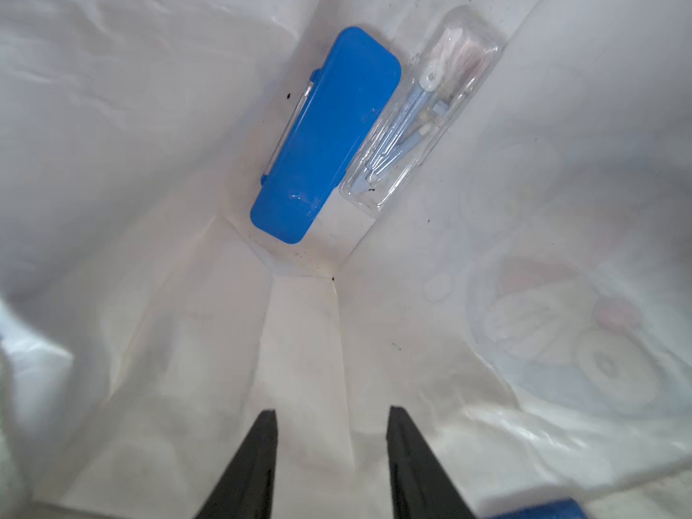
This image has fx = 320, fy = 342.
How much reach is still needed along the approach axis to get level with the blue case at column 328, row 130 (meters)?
0.202 meters
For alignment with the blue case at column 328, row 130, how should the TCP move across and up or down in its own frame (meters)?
right: 0.003 meters / up: 0.057 meters
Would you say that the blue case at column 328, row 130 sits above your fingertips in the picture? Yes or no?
yes
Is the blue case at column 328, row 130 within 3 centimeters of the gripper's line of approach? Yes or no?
no
